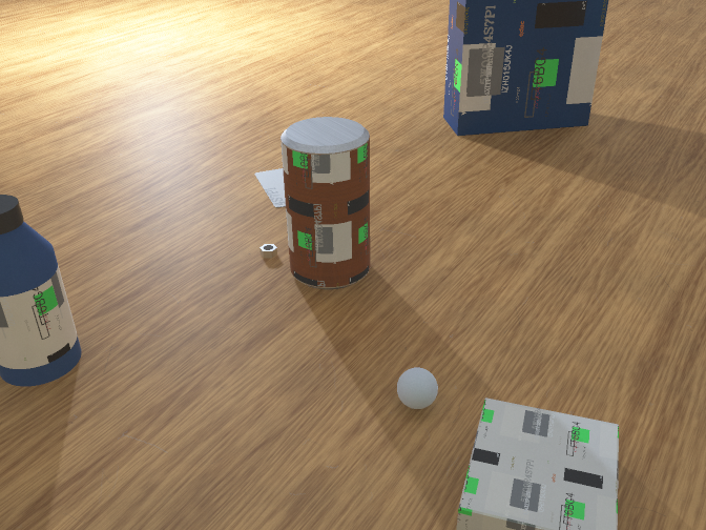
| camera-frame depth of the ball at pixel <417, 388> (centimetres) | 44.0 |
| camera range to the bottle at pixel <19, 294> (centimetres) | 44.4 |
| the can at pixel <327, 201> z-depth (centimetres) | 52.6 |
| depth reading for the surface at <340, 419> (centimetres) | 44.9 |
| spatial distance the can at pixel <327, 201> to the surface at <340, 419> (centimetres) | 16.2 |
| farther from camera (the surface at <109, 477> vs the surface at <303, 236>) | surface at <303, 236> |
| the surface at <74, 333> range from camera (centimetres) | 49.3 |
